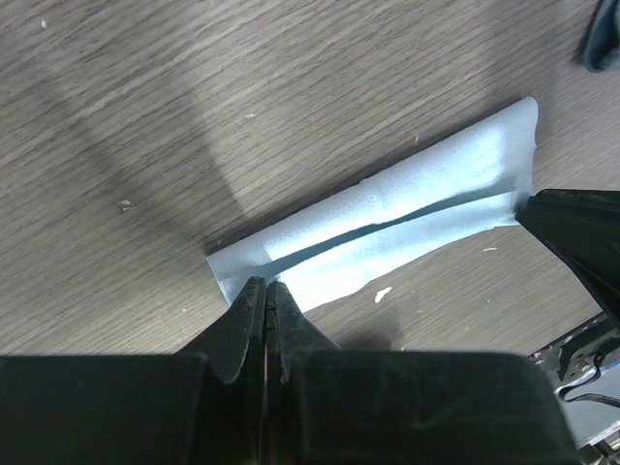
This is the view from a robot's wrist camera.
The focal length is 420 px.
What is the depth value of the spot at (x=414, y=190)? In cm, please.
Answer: Approx. 16.1 cm.
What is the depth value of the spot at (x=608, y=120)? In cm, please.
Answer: Approx. 20.2 cm.
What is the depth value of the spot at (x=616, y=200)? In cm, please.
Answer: Approx. 15.2 cm.
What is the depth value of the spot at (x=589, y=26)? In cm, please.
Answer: Approx. 16.1 cm.
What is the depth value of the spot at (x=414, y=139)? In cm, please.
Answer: Approx. 15.5 cm.
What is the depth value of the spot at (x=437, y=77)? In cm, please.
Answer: Approx. 14.3 cm.
